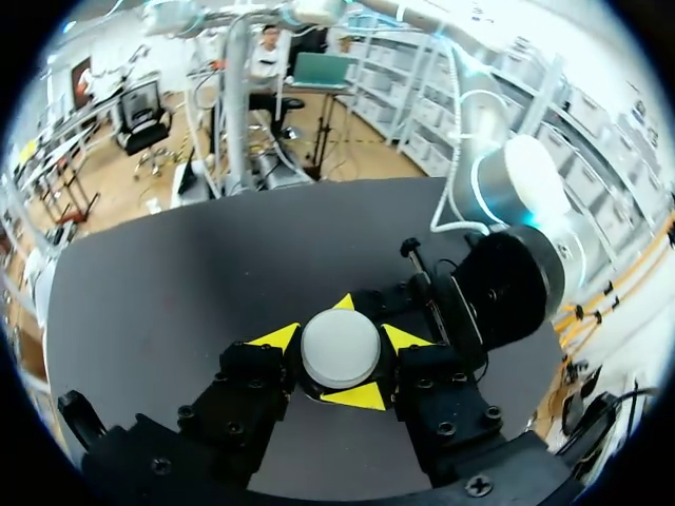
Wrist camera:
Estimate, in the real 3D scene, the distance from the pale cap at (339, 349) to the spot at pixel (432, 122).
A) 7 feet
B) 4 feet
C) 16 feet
A

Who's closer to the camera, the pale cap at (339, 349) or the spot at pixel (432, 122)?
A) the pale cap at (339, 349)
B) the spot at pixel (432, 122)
A

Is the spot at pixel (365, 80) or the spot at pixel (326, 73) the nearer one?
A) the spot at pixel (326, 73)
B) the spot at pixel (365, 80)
A

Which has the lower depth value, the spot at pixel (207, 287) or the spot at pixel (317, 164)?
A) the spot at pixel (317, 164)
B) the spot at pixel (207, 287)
B

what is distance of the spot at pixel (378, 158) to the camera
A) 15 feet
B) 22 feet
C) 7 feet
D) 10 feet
C

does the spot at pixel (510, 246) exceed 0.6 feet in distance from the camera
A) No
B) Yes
A

